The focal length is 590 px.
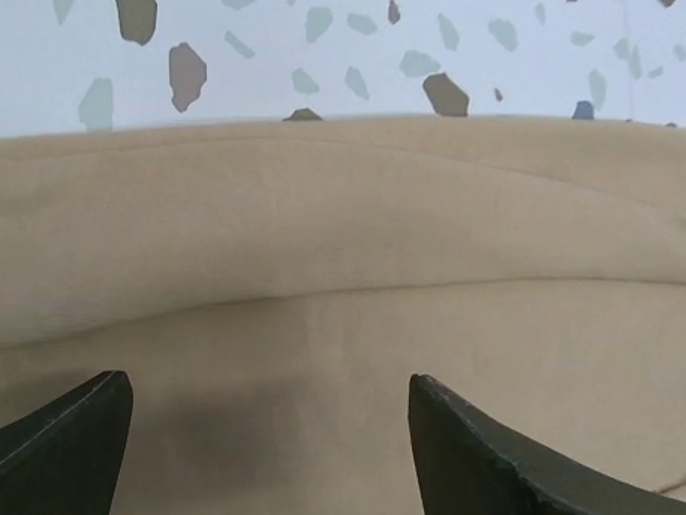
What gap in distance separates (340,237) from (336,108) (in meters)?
0.048

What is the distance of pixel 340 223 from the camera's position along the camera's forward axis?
0.587 ft

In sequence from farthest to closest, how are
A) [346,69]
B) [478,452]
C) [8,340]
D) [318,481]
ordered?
[346,69]
[318,481]
[8,340]
[478,452]

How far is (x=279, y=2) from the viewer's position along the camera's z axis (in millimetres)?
194

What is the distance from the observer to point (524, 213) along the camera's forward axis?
8.31 inches

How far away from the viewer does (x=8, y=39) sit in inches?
6.06

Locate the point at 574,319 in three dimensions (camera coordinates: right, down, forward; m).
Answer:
(0.092, 0.025, 0.240)

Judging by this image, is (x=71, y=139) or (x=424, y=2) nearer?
(x=71, y=139)

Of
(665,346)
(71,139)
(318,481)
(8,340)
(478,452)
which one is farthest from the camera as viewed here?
(665,346)

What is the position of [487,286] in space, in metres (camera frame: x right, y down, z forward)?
(0.053, 0.011, 0.221)

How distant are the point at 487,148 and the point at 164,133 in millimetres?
117

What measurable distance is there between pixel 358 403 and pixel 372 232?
5.6cm

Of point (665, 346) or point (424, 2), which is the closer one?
point (424, 2)

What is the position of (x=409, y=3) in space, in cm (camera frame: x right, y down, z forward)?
(2.4, -9.2, 21.9)

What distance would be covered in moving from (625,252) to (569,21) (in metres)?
0.100

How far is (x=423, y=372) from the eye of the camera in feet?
0.668

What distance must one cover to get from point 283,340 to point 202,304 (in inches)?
1.20

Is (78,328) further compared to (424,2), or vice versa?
(424,2)

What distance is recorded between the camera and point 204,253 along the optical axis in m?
0.161

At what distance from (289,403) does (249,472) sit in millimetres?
24

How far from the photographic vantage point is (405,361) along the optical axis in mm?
201

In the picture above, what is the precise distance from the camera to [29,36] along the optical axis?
157 mm

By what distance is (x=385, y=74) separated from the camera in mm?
211
